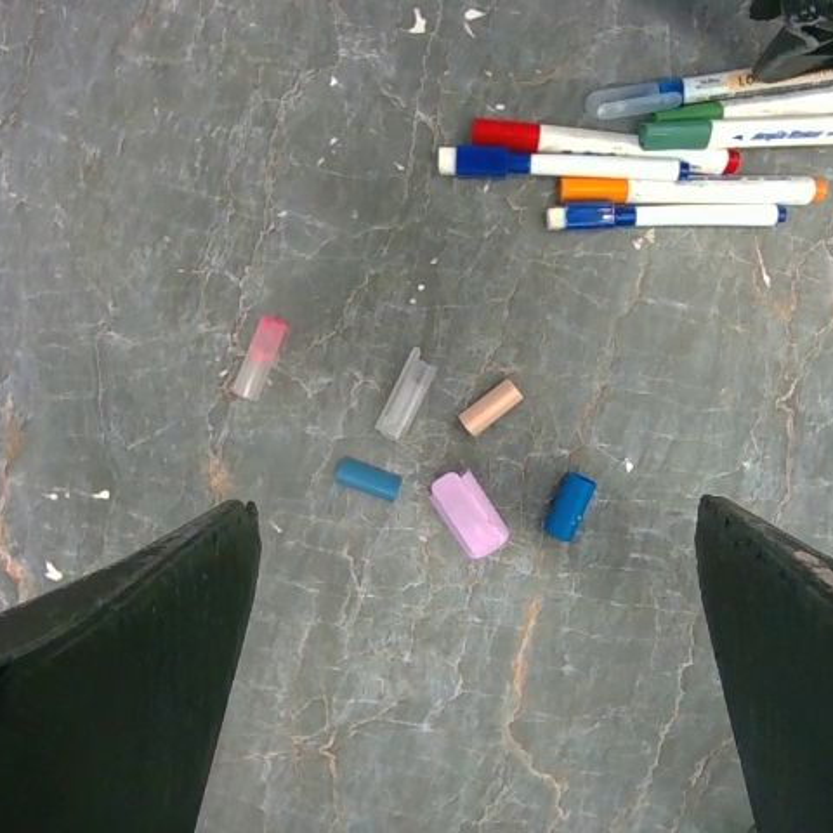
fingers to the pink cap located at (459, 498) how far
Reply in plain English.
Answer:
The gap between the jaw tips and the pink cap located at (459, 498) is about 0.202m.
